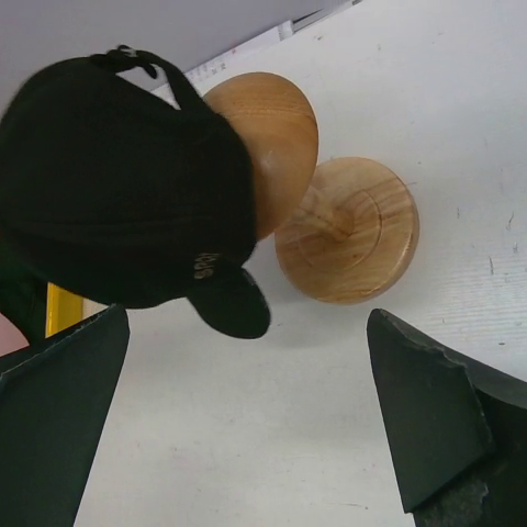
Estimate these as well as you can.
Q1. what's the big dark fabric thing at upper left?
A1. It's a black cap with a brim.

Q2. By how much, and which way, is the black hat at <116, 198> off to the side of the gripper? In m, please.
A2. 0.068 m left, roughly.

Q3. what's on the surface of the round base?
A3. wood grain

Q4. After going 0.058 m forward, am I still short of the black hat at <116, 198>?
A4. Yes

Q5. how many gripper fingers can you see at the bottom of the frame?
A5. two

